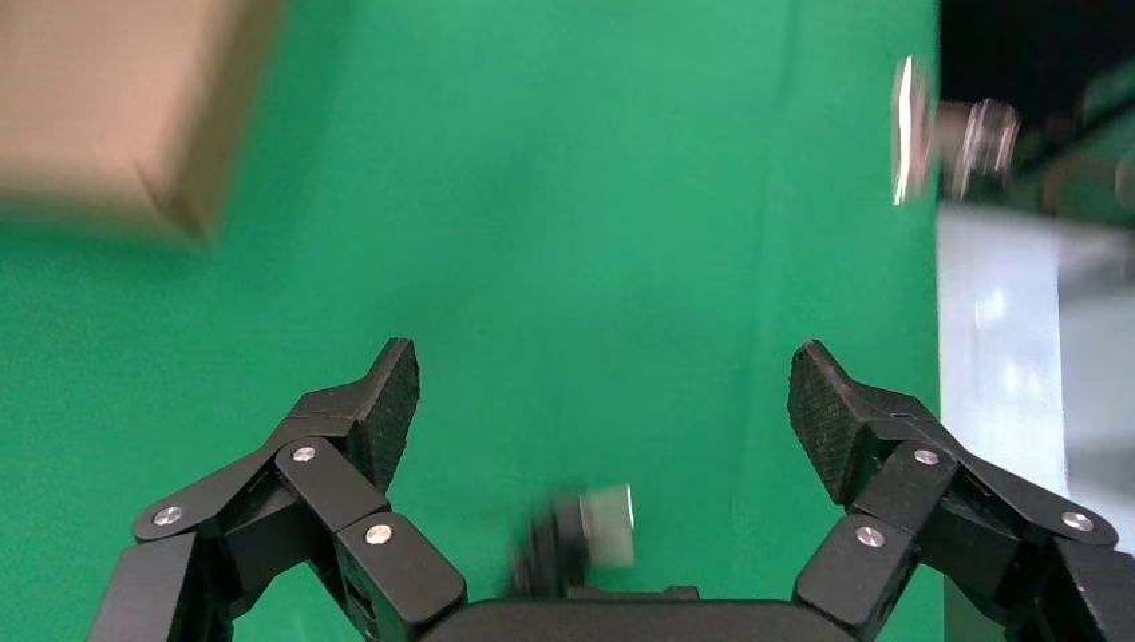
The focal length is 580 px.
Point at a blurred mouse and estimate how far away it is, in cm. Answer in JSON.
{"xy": [578, 538], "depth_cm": 27.2}
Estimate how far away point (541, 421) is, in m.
0.288
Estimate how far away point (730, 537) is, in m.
0.285
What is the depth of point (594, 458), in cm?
28.7
